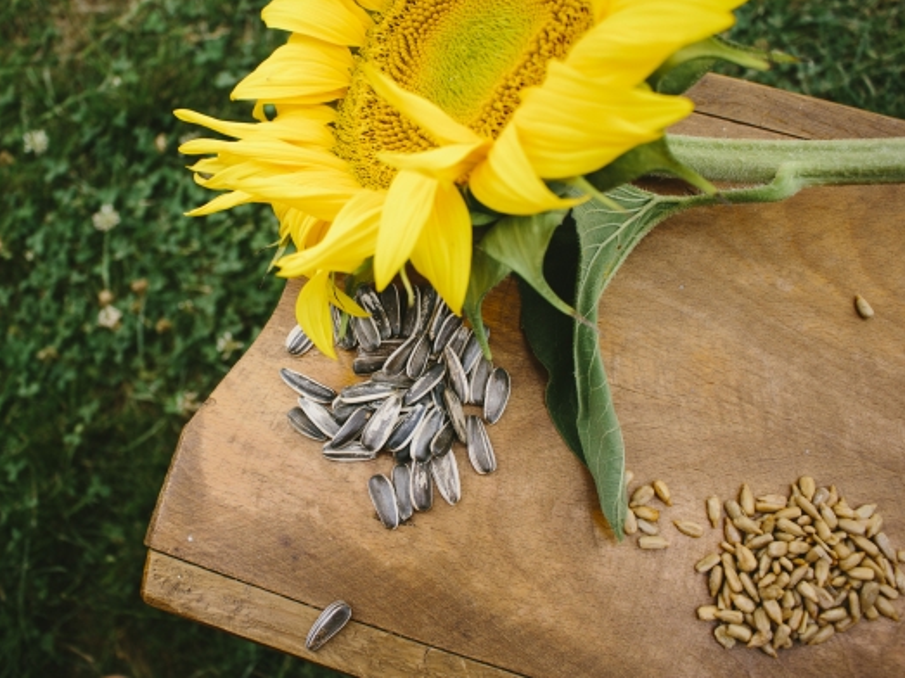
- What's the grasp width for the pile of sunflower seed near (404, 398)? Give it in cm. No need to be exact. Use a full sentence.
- The true width of the pile of sunflower seed near (404, 398) is 7 cm.
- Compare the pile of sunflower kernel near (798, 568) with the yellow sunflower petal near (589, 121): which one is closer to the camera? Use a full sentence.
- Comparing how far the pile of sunflower kernel near (798, 568) and the yellow sunflower petal near (589, 121) are from the camera, the nearer is the yellow sunflower petal.
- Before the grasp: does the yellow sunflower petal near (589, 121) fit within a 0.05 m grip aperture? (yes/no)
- Yes
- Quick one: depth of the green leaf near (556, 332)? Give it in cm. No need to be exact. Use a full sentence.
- The depth of the green leaf near (556, 332) is 38 cm.
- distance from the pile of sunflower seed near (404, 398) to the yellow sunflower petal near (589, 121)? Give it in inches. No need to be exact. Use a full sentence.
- The segment joining the pile of sunflower seed near (404, 398) and the yellow sunflower petal near (589, 121) has a length of 6 in.
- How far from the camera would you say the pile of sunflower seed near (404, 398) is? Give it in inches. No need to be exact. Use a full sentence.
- From the viewpoint of this photo, the pile of sunflower seed near (404, 398) is 17 in away.
